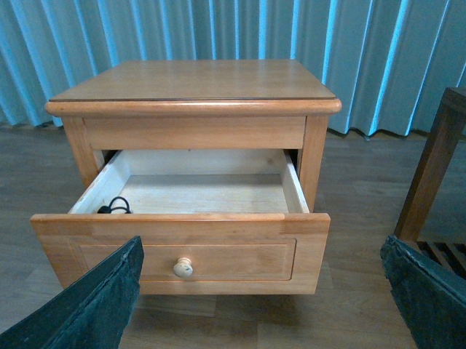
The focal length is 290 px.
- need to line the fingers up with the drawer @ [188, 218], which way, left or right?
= left
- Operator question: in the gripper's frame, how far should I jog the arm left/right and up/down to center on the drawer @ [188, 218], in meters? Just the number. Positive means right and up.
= [-0.064, -0.150]
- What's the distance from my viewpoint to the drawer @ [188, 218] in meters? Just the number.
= 0.353
